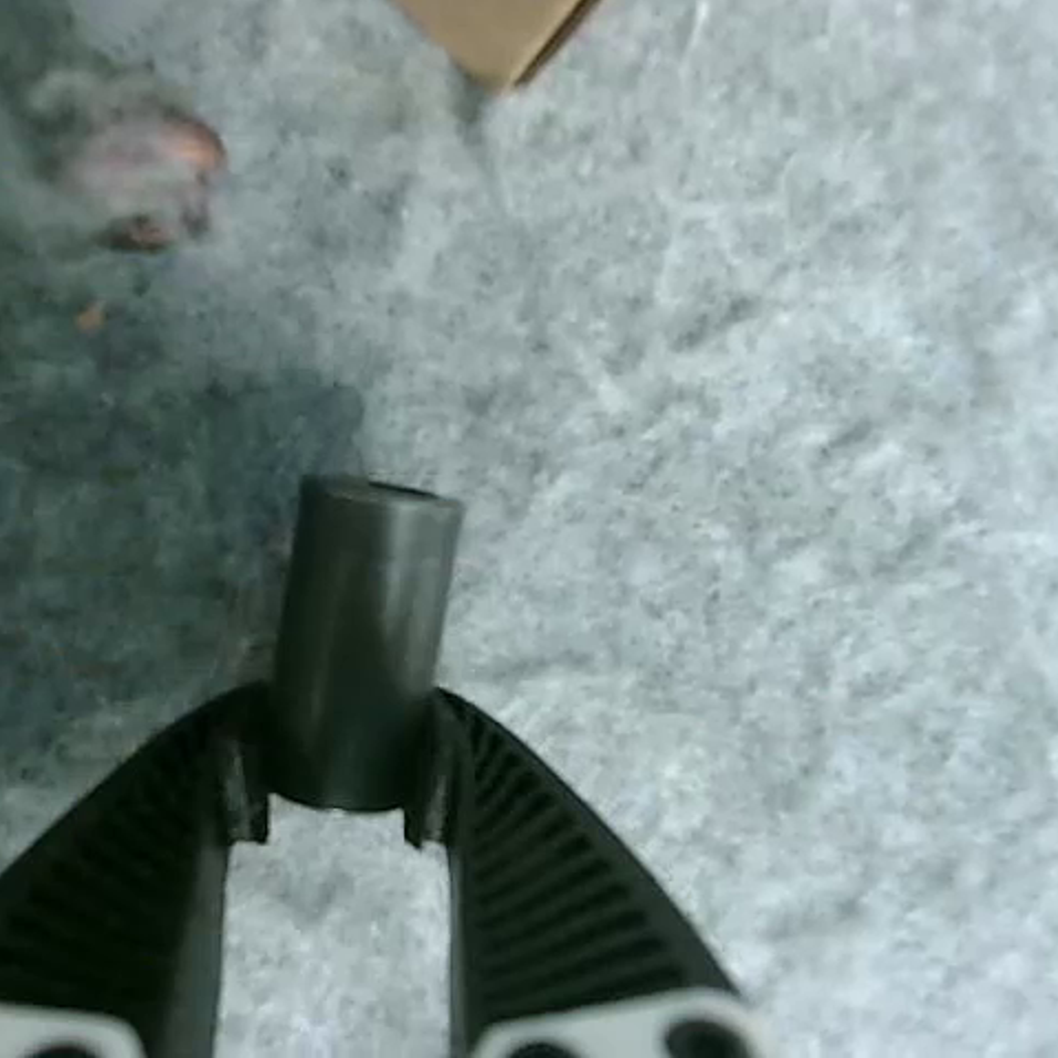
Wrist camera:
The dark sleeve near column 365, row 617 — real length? 3.7 cm end to end.
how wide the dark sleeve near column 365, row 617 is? Looks like 1.9 cm.
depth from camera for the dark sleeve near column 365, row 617 Depth: 11.1 cm.
